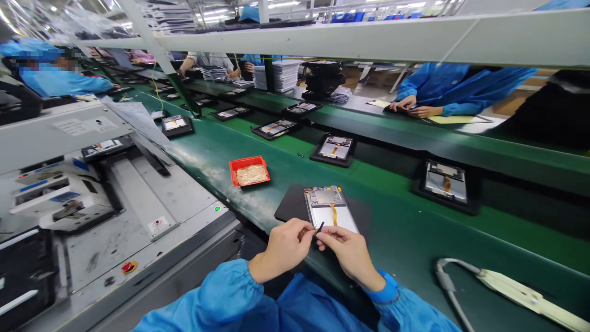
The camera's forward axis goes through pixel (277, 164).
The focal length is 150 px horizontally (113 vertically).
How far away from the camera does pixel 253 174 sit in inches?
21.80

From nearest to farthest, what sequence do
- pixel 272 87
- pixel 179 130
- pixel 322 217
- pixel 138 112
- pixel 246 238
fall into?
pixel 322 217, pixel 138 112, pixel 246 238, pixel 179 130, pixel 272 87

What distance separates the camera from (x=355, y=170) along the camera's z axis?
0.550 meters

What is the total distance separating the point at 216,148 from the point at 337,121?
68.7cm

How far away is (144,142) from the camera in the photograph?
0.580 meters

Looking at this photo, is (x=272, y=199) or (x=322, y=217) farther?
(x=272, y=199)

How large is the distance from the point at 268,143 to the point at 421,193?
2.009 feet

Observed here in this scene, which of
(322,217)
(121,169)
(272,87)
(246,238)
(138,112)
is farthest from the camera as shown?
(272,87)

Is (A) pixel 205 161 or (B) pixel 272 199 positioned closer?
(B) pixel 272 199

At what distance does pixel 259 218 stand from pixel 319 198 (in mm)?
199

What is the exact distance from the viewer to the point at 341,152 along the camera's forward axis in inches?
24.57

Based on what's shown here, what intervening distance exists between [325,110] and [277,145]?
54.2 cm

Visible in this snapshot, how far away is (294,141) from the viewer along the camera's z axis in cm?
70.5

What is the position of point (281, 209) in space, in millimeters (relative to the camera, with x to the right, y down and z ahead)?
(13, 176, 434)

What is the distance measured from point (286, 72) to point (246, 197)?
127.0 cm

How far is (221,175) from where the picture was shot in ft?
1.906

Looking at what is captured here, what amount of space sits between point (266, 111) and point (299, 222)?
36.62 inches

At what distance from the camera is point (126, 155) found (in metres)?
0.776

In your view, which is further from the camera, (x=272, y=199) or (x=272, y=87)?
(x=272, y=87)

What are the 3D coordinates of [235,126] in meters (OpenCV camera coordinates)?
(-0.239, -0.289, 0.842)

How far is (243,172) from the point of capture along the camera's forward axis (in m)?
0.562

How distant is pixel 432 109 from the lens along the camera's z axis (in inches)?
31.91

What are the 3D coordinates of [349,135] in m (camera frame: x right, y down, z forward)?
(0.356, -0.193, 0.718)
